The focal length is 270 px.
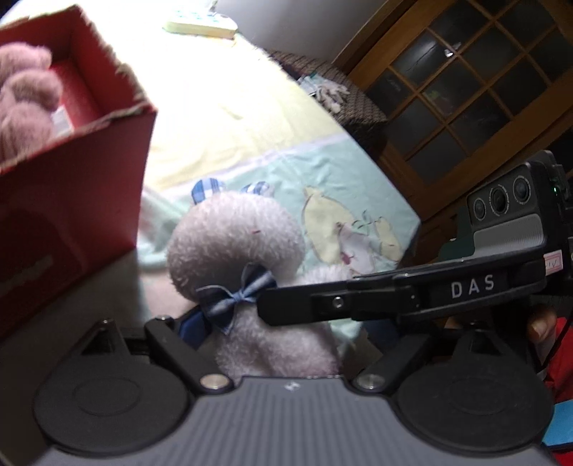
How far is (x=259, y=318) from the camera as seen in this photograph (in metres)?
0.117

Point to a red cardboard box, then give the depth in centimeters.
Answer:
(72, 200), 8.0 centimeters

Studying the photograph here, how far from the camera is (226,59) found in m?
0.400

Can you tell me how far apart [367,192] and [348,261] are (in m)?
0.153

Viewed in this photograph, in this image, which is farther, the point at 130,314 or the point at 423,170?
the point at 423,170

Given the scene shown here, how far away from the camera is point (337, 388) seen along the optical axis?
0.190 ft

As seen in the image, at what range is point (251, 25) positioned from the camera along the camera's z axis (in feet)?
2.255

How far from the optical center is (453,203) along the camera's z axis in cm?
131.8

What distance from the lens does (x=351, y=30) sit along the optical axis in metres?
1.035

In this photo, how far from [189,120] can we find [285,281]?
249 millimetres

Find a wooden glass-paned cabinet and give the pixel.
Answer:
(476, 82)

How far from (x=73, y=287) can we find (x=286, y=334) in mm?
151

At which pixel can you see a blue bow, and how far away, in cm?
[233, 297], 12.2 cm

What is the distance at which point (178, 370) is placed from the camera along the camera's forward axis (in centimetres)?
6.4

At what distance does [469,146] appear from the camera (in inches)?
46.25

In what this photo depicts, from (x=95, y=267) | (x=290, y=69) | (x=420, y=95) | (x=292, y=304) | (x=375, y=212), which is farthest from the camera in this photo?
(x=420, y=95)

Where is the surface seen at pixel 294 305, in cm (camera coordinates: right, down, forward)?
(0.0, 2.8, 11.0)

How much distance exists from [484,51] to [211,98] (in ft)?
4.784

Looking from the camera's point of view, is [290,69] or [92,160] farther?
[290,69]

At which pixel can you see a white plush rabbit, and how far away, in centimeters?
(236, 247), 12.0 centimeters

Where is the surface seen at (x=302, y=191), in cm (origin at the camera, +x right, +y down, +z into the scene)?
(1.0, -5.7, 32.0)

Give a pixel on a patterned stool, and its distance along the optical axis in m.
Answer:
[343, 96], 0.963 m

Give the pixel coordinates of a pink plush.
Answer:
(21,96)
